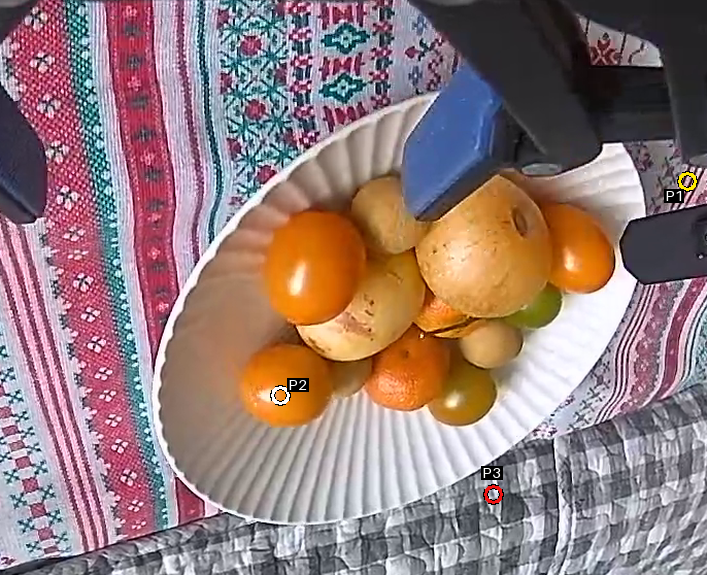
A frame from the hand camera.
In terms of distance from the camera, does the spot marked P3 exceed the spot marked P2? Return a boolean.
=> True
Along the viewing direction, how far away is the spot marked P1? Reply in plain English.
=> Around 35.5 centimeters.
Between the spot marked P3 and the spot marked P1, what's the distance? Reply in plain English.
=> Around 20.4 centimeters, point to point.
